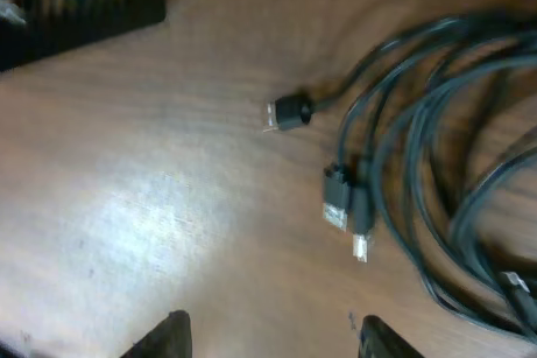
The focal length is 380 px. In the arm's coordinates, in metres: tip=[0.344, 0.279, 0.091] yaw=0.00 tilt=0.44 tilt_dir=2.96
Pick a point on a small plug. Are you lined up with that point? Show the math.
Small plug: at (290, 109)
Going straight down, the gripper lands at: (368, 201)
Gap right in the picture: about -0.040 m
Gap up in the picture: about 0.041 m
Picture right, in the arm's axes = (cos(yaw), sin(yaw)) = (cos(0.00), sin(0.00)) = (1.000, 0.000)
Picture up, in the arm's axes = (-sin(yaw), cos(yaw)) = (0.000, 1.000)
Move = gap right * picture right + gap up * picture up = -0.040 * (1.000, 0.000) + 0.041 * (0.000, 1.000) = (-0.040, 0.041) m
Target = tip + move = (0.344, 0.279) + (-0.040, 0.041) = (0.304, 0.320) m
Length of the move = sqrt((-0.040)^2 + 0.041^2) = 0.057 m
Lined up (within 0.02 m)? 0.057 >= 0.02, so no
